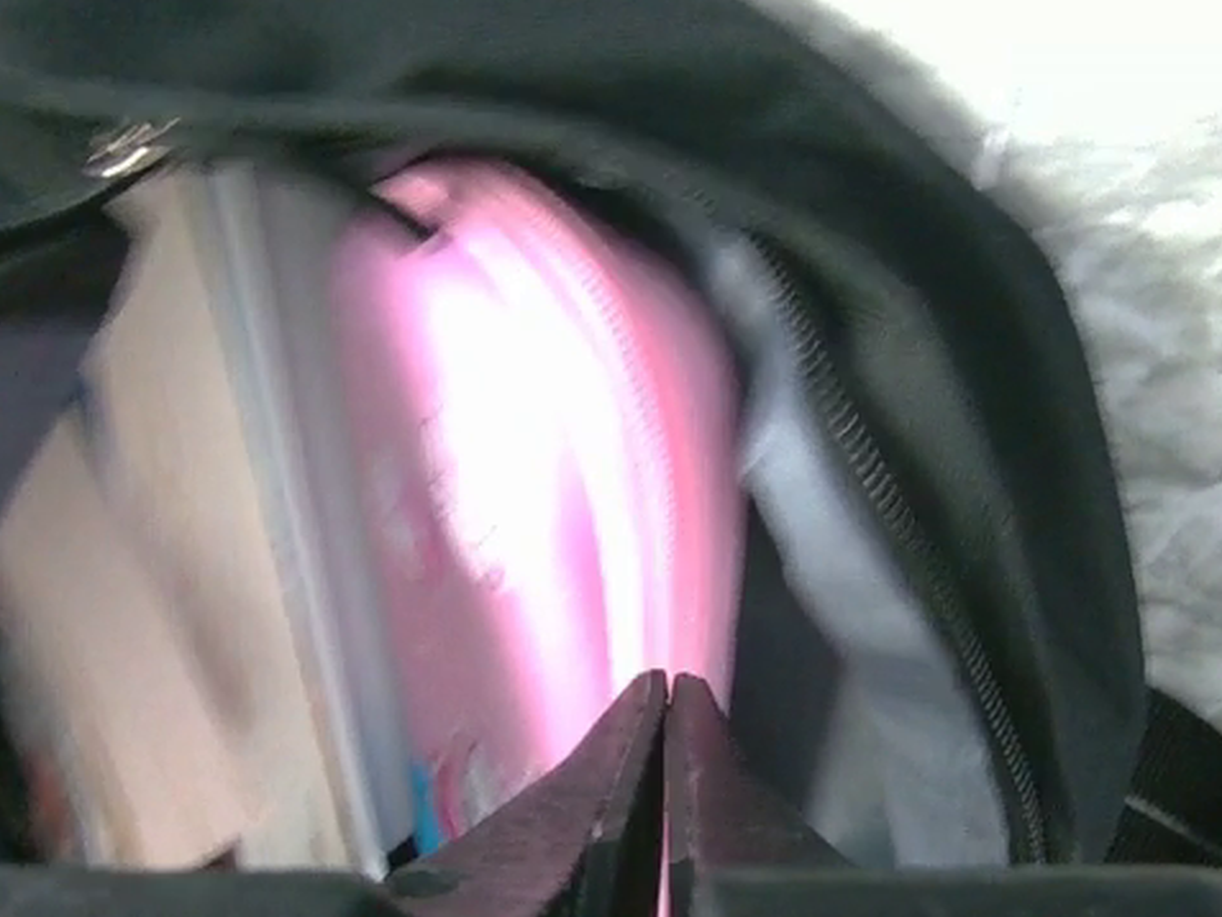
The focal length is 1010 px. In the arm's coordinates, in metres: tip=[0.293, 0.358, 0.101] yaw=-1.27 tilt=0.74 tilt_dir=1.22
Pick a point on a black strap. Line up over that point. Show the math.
Black strap: at (1205, 808)
Going straight down, the gripper lands at: (721, 658)
Gap right in the picture ≈ 0.065 m
Gap up in the picture ≈ -0.046 m
Picture right, in the arm's axes = (cos(yaw), sin(yaw)) = (cos(-1.27), sin(-1.27)) = (0.296, -0.955)
Picture up, in the arm's axes = (-sin(yaw), cos(yaw)) = (0.955, 0.296)
Move = gap right · picture right + gap up · picture up = 0.065 · (0.296, -0.955) + (-0.046) · (0.955, 0.296) = (-0.025, -0.076) m
New position = tip + move = (0.293, 0.358) + (-0.025, -0.076) = (0.268, 0.282) m
Distance to move = √((-0.025)² + (-0.076)²) = 0.080 m
Already lined up (within 0.02 m)? 0.080 ≥ 0.02, so no
